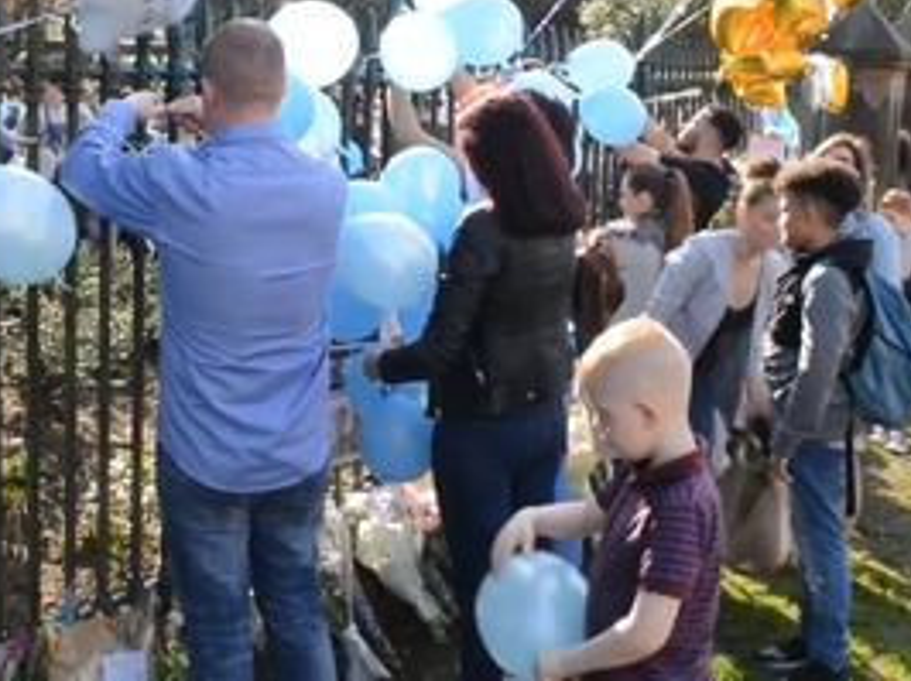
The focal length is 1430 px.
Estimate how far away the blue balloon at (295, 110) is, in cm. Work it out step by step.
Edge pixels: (304, 79), (289, 138)
True size: about 14.9 cm
Apparent size = sqrt((304 - 289)^2 + (138 - 79)^2) = 61 px
Depth = focal length * true size / apparent size = 1430 * 14.9 / 61 = 349.3 cm
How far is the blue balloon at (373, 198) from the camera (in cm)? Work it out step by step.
Edge pixels: (344, 209), (403, 204)
True size: about 15.3 cm
Apparent size = sqrt((403 - 344)^2 + (209 - 204)^2) = 59 px
Depth = focal length * true size / apparent size = 1430 * 15.3 / 59 = 370.8 cm
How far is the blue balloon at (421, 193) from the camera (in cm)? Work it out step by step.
Edge pixels: (396, 153), (459, 223)
True size: about 25.9 cm
Apparent size = sqrt((459 - 396)^2 + (223 - 153)^2) = 94 px
Depth = focal length * true size / apparent size = 1430 * 25.9 / 94 = 394.0 cm
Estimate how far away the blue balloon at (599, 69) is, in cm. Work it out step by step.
Edge pixels: (564, 66), (635, 66)
True size: about 24.1 cm
Apparent size = 635 - 564 = 71 px
Depth = focal length * true size / apparent size = 1430 * 24.1 / 71 = 485.4 cm
